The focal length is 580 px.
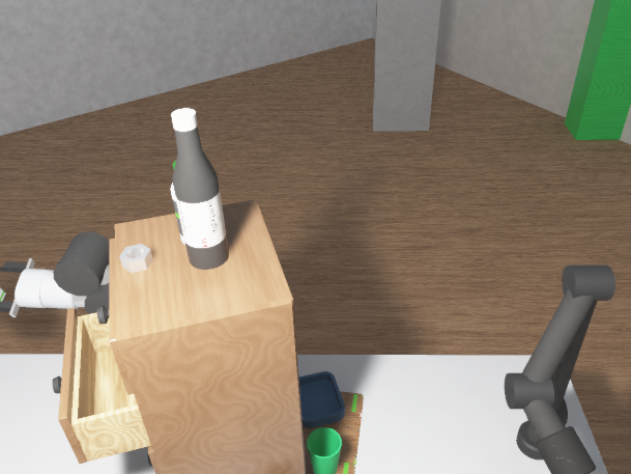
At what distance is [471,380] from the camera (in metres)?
1.31

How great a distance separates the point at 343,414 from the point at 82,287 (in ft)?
1.93

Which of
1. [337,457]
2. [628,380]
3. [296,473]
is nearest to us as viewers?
[296,473]

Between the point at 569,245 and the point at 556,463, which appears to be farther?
the point at 569,245

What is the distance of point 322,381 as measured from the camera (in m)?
1.32

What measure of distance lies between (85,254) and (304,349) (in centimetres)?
123.9

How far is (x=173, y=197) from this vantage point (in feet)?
2.80

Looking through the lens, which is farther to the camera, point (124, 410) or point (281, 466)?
point (281, 466)

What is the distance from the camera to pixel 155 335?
0.75m

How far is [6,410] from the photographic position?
128.9 centimetres

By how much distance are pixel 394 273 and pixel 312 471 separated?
146.2cm

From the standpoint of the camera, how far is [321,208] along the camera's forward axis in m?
2.95

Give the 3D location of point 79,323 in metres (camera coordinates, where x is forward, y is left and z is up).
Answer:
(0.996, 0.401, -0.146)

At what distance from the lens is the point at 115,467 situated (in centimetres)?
117.0

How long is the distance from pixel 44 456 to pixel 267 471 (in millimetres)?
511

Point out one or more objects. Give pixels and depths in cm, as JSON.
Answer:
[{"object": "nut", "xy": [136, 258], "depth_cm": 84.2}, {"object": "cup", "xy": [324, 447], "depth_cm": 114.8}, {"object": "bottle", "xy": [198, 196], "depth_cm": 77.4}, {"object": "tray", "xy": [320, 399], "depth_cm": 127.9}]

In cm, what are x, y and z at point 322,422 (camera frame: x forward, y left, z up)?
(122.5, -1.5, -38.8)

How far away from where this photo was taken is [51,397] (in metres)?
1.31
